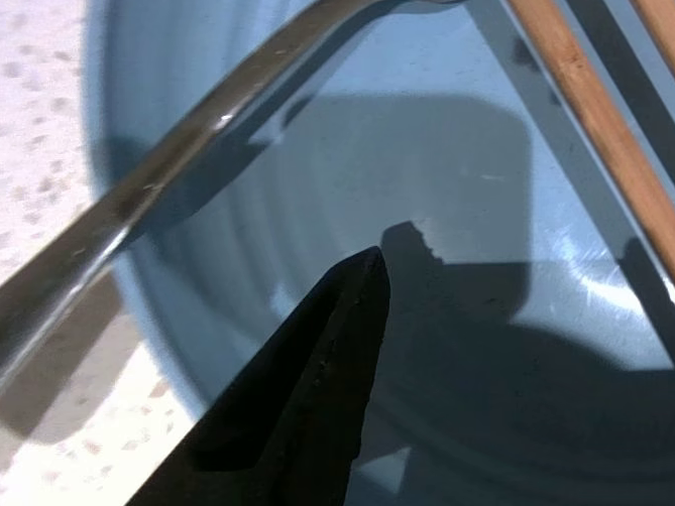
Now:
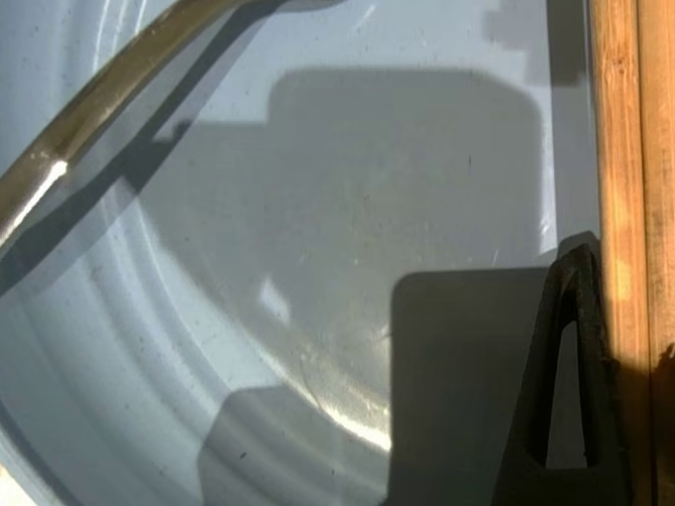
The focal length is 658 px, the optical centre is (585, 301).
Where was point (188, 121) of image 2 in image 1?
[323, 102]
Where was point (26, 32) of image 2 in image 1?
[200, 19]
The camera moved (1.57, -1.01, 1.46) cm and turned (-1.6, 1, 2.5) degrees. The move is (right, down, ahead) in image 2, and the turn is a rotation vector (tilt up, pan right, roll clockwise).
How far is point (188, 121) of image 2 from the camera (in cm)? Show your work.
Match in image 1: (323, 102)
Lens distortion: small
With the camera's turn undone = (323, 102) rotated by (1.6, -1, -2.5) degrees = (298, 92)
Parallax in x = 298 - 188 = 110 px
Pixels from centre = 298 - 585 = -287 px
Depth = (focal length * move right - pixels from centre * move ahead) / parallax = (658 * 1.57 - (-287) * 1.46) / 110 = (1033.06 - (-419.02)) / 110 = 1452.08 / 110 = 13.2 cm
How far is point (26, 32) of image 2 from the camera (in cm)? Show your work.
Match in image 1: (200, 19)
Lens distortion: small
With the camera's turn undone = (200, 19) rotated by (1.6, -1, -2.5) degrees = (167, 12)
Parallax in x = 167 - 26 = 141 px
Pixels from centre = 167 - 585 = -418 px
Depth = (focal length * move right - pixels from centre * move ahead) / parallax = (658 * 1.57 - (-418) * 1.46) / 141 = (1033.06 - (-610.28)) / 141 = 1643.34 / 141 = 11.7 cm
